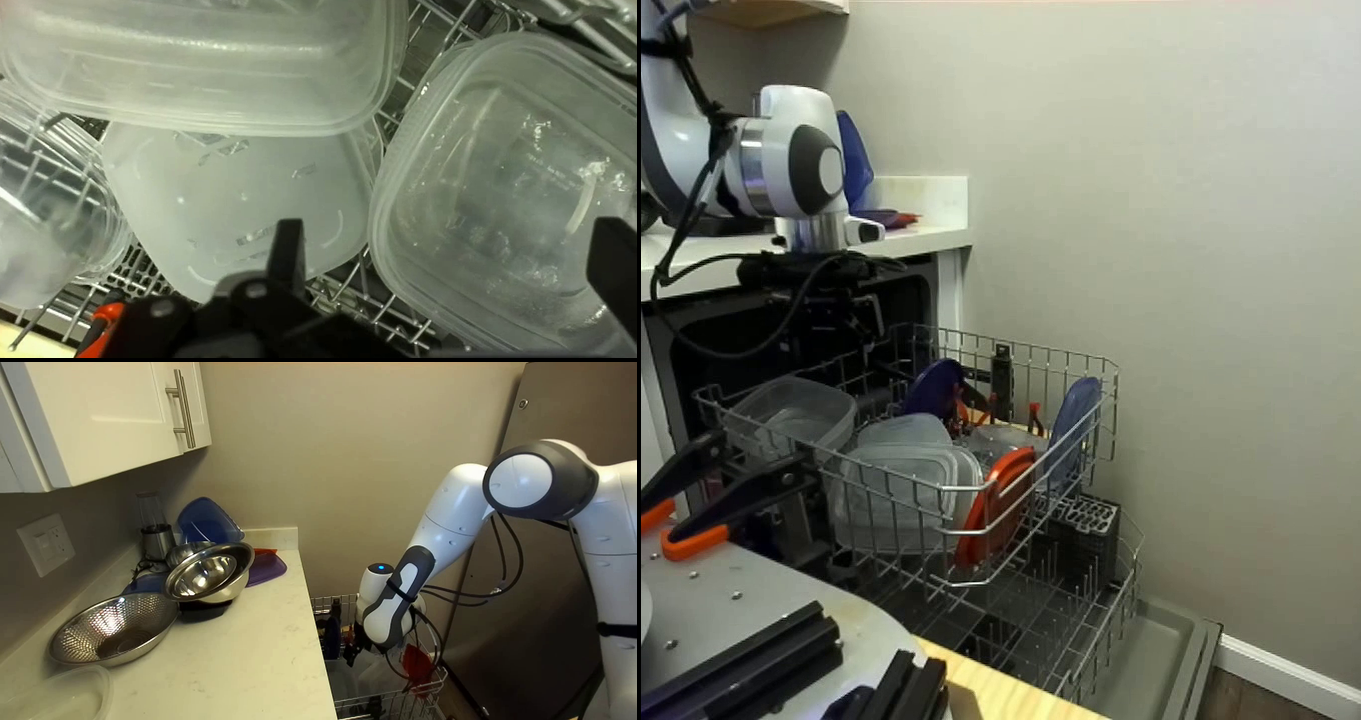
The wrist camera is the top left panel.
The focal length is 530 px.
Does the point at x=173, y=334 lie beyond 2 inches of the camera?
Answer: yes
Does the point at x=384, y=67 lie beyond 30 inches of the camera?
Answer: no
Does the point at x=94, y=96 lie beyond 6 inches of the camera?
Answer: yes
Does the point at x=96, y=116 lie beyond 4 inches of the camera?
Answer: yes
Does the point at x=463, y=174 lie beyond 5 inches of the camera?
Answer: yes
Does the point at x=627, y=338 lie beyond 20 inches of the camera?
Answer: no
